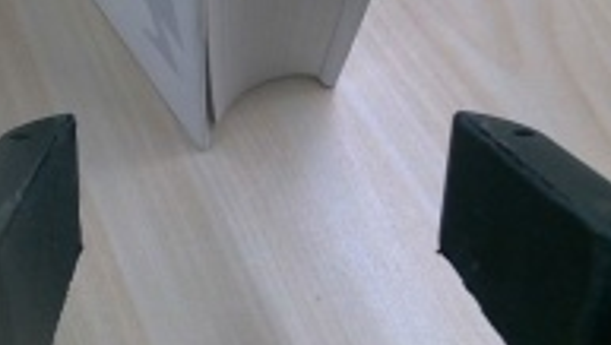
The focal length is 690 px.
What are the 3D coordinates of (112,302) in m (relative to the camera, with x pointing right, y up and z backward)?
(-0.052, -0.035, -0.183)

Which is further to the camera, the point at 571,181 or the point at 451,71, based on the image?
the point at 451,71

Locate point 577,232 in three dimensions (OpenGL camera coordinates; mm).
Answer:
(29, -6, -79)

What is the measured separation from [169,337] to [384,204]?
0.070 metres

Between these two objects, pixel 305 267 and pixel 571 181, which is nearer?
pixel 571 181

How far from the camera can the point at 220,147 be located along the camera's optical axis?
200mm

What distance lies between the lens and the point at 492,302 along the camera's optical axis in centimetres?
9.7

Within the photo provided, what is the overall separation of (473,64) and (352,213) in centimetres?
6.1

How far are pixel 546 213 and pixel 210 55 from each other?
9.4 cm

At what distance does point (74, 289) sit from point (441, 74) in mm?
125

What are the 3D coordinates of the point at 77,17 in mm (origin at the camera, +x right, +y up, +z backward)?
(-72, 49, -206)

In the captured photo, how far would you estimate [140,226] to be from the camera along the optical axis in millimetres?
190

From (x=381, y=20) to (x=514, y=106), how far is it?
47 mm

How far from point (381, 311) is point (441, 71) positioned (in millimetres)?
75

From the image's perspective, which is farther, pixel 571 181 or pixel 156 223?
pixel 156 223

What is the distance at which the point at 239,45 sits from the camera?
170 millimetres

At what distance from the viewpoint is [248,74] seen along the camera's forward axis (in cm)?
19.0

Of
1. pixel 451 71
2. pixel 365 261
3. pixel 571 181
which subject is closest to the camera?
pixel 571 181

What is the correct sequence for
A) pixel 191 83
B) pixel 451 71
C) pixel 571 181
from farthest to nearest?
pixel 451 71 > pixel 191 83 > pixel 571 181

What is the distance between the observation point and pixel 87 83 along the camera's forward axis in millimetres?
200

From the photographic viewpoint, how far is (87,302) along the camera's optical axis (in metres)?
0.182

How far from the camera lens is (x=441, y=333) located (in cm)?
19.2

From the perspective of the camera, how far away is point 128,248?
0.615 feet
